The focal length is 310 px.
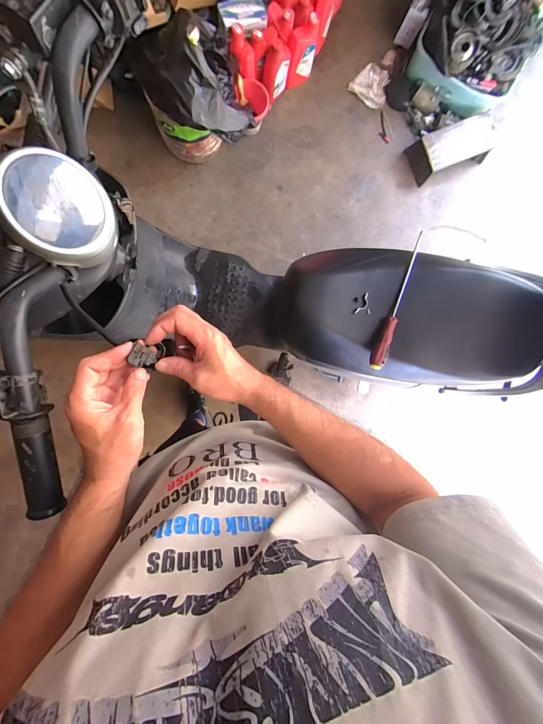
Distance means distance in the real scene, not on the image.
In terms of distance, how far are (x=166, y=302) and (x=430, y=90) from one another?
1653 millimetres

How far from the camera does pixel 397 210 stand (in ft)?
5.270

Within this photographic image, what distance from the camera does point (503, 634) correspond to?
0.183 meters

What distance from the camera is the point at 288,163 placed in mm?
1469

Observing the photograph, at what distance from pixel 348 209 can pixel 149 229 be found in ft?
3.425

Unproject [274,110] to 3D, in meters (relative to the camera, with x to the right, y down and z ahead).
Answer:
(0.016, -1.203, 1.459)

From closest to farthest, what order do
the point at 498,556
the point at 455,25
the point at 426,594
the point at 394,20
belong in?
1. the point at 426,594
2. the point at 498,556
3. the point at 455,25
4. the point at 394,20

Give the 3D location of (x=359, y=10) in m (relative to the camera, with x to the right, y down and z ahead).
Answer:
(0.433, -1.733, 1.506)

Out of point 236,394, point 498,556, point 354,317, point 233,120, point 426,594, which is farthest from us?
point 233,120

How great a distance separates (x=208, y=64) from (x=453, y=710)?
1432 millimetres

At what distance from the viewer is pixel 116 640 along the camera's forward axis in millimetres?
191

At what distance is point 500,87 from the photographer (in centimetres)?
142.4

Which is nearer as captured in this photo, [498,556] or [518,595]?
[518,595]

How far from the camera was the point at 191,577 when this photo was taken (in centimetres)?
23.5

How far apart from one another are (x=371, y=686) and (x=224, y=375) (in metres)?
0.263

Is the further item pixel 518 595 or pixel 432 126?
pixel 432 126

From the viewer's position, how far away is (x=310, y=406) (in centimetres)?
37.9

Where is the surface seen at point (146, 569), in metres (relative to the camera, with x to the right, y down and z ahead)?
(-0.096, 0.159, 0.234)

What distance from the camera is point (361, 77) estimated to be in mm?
1509

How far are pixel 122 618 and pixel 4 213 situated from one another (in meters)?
0.386

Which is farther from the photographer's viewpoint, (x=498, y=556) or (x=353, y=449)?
(x=353, y=449)

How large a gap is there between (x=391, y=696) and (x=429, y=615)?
0.061 metres

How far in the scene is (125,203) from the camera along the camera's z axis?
22.61 inches
